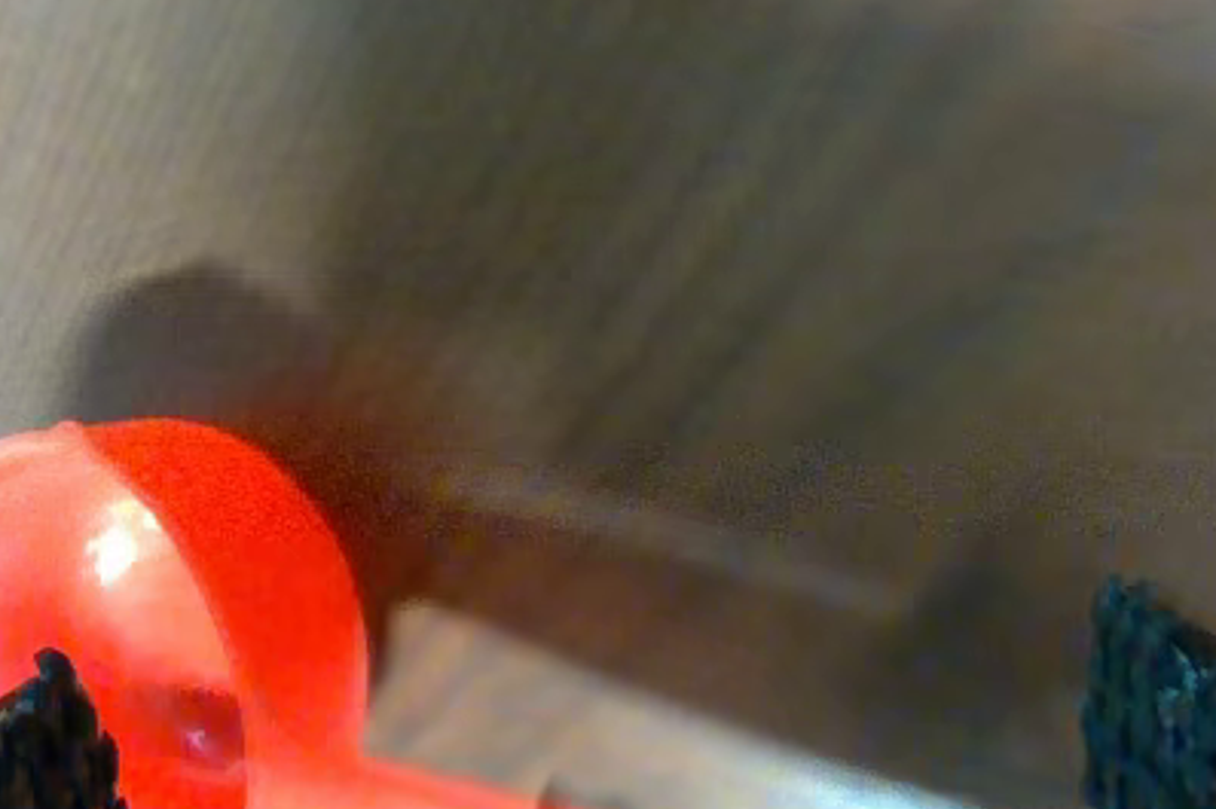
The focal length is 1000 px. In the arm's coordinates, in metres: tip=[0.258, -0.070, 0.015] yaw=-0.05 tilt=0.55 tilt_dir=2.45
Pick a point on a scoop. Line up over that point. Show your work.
Scoop: at (132, 547)
Going straight down, the gripper lands at: (668, 634)
Error right in the picture ≈ -0.072 m
Error up in the picture ≈ 0.006 m
Picture right, in the arm's axes = (cos(yaw), sin(yaw)) = (cos(-0.05), sin(-0.05)) = (0.999, -0.050)
Picture up, in the arm's axes = (-sin(yaw), cos(yaw)) = (0.050, 0.999)
Move = error right × picture right + error up × picture up = -0.072 × (0.999, -0.050) + 0.006 × (0.050, 0.999) = (-0.072, 0.010) m
New position = tip + move = (0.258, -0.070) + (-0.072, 0.010) = (0.186, -0.060) m
Distance to move = √((-0.072)² + 0.010²) = 0.073 m
Lined up already (within 0.02 m)? 0.073 ≥ 0.02, so no
